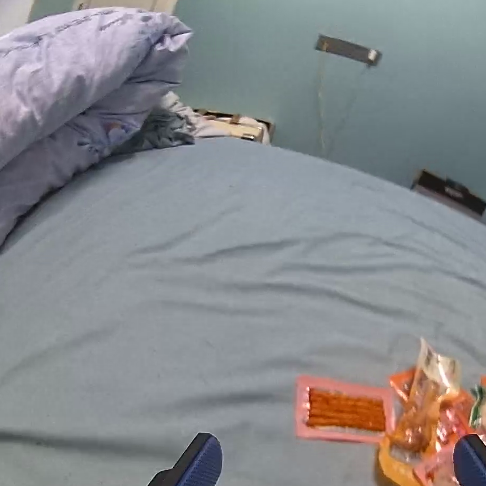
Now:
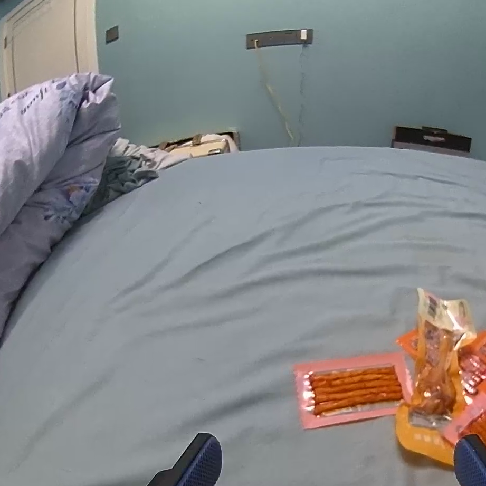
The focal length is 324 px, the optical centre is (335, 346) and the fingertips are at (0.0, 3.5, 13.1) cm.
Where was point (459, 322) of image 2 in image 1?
[447, 377]
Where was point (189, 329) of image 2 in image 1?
[203, 309]
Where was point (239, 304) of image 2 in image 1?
[256, 301]
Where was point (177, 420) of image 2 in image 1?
[177, 396]
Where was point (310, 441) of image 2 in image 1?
[300, 448]
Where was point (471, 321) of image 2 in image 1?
[457, 380]
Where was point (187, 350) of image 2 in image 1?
[198, 330]
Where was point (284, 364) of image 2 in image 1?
[289, 371]
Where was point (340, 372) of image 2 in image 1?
[338, 394]
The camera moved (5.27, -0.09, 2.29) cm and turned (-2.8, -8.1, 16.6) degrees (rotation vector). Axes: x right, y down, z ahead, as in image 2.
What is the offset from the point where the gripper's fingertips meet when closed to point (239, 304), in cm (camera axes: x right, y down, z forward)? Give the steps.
Match in image 1: (256, 301)
Lens distortion: small
With the camera's turn undone = (256, 301) rotated by (2.8, 8.1, -16.6) degrees = (291, 304)
Disparity in x = 291 − 239 = 52 px
Pixels from centre = 291 − 335 = -44 px
Depth = (focal length × move right − pixels from centre × move ahead) / disparity = (324 × 5.27 − (-44) × 2.29) / 52 = (1707.48 − (-100.76)) / 52 = 1808.24 / 52 = 34.8 cm
Right of the camera ≈ -10.7 cm
Down from the camera ≈ -4.8 cm
From the fingertips = (right, down, depth) − fingertips = (-10.7, -4.8, 34.8) − (0.0, 3.5, 13.1) = (-10.7, -8.3, 21.7) cm
Between the fingers? no
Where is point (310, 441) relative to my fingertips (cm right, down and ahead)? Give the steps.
Match in image 1: (300, 448)
Lens distortion: small
With the camera's turn undone = (300, 448) rotated by (2.8, 8.1, -16.6) degrees = (373, 430)
Disparity in x = 373 − 310 = 63 px
Pixels from centre = 373 − 335 = 38 px
Depth = (focal length × move right − pixels from centre × move ahead) / disparity = (324 × 5.27 − 38 × 2.29) / 63 = (1707.48 − 87.02) / 63 = 1620.46 / 63 = 25.7 cm
Right of the camera ≈ -2.1 cm
Down from the camera ≈ 7.7 cm
From the fingertips = (right, down, depth) − fingertips = (-2.1, 7.7, 25.7) − (0.0, 3.5, 13.1) = (-2.1, 4.2, 12.6) cm
Between the fingers? no
